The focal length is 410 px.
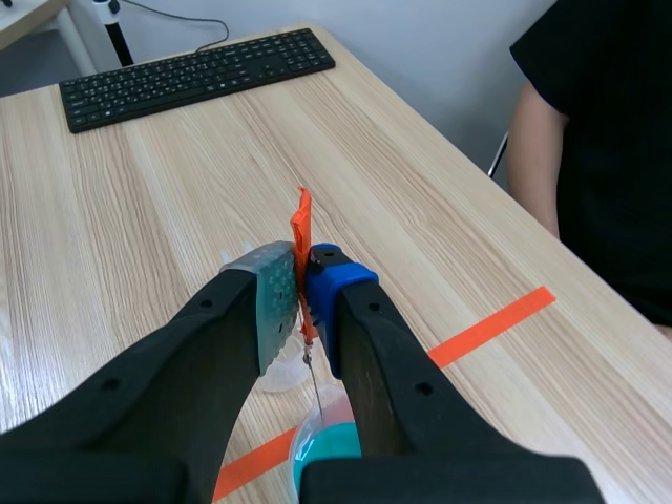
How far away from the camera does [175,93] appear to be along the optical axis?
0.631 m

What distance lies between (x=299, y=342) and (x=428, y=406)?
0.350 meters

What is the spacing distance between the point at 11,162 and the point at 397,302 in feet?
1.817

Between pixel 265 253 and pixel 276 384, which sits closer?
pixel 265 253

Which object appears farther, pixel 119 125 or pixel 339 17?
pixel 339 17

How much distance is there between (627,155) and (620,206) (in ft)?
0.217

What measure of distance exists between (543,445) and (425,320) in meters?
0.149

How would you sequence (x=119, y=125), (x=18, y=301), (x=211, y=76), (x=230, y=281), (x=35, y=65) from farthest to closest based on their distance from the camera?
(x=35, y=65) → (x=211, y=76) → (x=119, y=125) → (x=18, y=301) → (x=230, y=281)

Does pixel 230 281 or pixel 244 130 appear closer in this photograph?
pixel 230 281

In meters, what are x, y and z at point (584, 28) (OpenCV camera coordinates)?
(0.315, -0.288, 0.526)

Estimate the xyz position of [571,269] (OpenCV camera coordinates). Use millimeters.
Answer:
(262, 22, 464)

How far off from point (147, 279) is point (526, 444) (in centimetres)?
40.8

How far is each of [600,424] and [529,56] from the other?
508 mm

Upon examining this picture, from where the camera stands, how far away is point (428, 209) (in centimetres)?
51.5

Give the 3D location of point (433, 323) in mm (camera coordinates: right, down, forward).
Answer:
(93, 76, 421)

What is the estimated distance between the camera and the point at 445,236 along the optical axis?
48.9 centimetres

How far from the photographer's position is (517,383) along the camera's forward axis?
38.4 cm

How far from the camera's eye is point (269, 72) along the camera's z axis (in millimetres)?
672

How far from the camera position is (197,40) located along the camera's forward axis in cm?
87.9

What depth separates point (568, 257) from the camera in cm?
47.4

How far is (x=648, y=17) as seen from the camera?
467 millimetres

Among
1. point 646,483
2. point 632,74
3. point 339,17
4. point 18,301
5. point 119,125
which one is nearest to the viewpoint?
point 646,483

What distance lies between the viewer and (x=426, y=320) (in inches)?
16.63
